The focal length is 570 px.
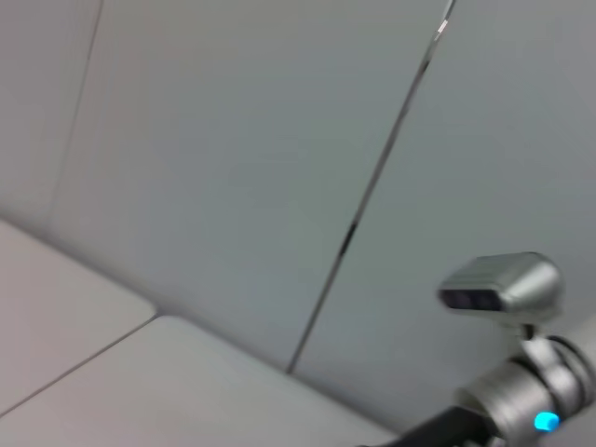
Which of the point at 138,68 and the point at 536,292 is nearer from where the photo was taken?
the point at 536,292

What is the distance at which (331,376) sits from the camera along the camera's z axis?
672 mm

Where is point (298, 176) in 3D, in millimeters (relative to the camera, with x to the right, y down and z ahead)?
(7, -56, 629)

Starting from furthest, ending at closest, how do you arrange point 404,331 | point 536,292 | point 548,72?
point 404,331 > point 548,72 > point 536,292

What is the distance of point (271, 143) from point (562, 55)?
0.975 ft

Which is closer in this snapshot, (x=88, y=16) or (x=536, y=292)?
(x=536, y=292)

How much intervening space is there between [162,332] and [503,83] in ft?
1.486

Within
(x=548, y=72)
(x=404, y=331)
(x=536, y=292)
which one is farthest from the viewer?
(x=404, y=331)

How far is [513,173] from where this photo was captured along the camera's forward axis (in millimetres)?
557

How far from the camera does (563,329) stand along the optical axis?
57.8cm

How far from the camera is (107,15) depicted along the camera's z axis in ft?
2.151

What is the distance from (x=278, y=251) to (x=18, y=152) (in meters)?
0.373

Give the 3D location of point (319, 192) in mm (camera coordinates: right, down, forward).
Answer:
(31, -38, 625)

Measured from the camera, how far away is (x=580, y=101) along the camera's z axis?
20.59 inches

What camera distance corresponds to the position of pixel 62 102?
70.5 cm

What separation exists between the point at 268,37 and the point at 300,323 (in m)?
0.324

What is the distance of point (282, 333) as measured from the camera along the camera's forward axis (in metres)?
0.681

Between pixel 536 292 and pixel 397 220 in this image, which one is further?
pixel 397 220

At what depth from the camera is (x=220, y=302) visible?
70.0 cm

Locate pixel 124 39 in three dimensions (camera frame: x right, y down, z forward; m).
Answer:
(-0.192, -0.215, 0.658)

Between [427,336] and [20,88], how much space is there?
1.897 ft

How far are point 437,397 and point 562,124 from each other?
0.317 meters

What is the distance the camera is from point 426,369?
633 millimetres
